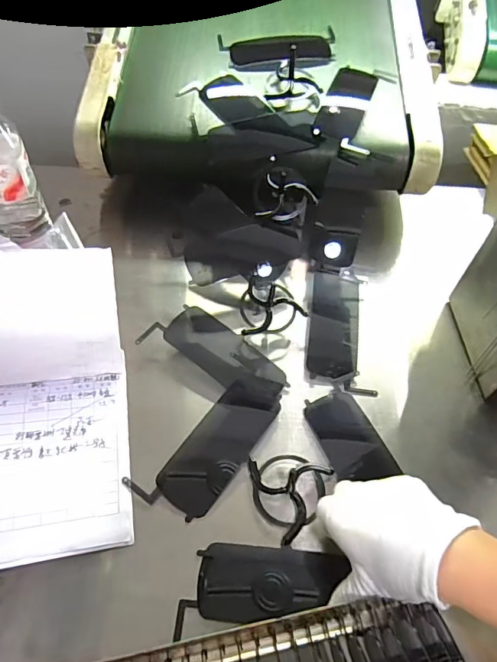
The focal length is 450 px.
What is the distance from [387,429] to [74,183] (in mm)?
565

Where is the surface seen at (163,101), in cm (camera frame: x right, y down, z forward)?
(-11.8, -31.8, 62.3)

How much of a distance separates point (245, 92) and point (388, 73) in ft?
0.705

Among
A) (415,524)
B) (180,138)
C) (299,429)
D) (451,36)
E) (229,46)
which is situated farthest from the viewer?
(451,36)

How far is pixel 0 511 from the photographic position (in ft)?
1.334

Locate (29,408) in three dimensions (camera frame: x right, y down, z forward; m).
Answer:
(-0.226, 0.080, 0.464)

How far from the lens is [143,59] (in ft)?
2.173

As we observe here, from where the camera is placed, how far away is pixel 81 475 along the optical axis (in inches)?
17.07

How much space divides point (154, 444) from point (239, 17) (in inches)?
26.58

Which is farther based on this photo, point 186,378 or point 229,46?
point 229,46

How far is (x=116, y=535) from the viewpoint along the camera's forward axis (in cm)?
40.4

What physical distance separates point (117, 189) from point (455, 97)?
0.686 metres

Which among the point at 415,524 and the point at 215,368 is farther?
the point at 215,368

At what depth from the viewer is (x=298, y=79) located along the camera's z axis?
0.632 metres

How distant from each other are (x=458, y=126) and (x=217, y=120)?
511 millimetres

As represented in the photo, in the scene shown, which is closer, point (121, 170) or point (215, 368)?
point (215, 368)

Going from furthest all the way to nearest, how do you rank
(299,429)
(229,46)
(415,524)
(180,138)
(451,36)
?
(451,36) → (229,46) → (180,138) → (299,429) → (415,524)

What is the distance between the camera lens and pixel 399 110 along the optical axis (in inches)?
24.72

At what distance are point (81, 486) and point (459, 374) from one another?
0.434m

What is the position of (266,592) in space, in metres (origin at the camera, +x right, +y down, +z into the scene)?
(0.022, 0.325, 0.560)

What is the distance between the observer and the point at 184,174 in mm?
600

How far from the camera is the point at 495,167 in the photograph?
20.81 inches

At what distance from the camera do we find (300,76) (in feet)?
2.078
